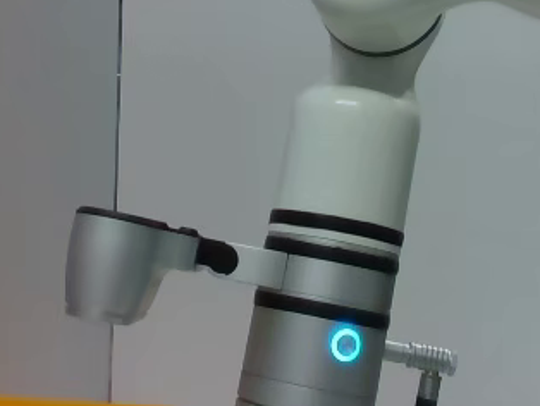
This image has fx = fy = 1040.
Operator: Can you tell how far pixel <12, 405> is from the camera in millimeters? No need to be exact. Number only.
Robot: 629
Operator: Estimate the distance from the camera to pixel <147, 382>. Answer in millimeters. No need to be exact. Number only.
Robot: 939
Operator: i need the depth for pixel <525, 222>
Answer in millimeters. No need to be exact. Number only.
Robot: 852
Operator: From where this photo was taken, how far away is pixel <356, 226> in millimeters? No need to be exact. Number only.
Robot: 464
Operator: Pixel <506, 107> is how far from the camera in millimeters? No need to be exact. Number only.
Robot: 850
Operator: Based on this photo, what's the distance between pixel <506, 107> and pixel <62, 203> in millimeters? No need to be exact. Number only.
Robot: 369
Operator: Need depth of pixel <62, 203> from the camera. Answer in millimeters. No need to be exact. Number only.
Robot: 853
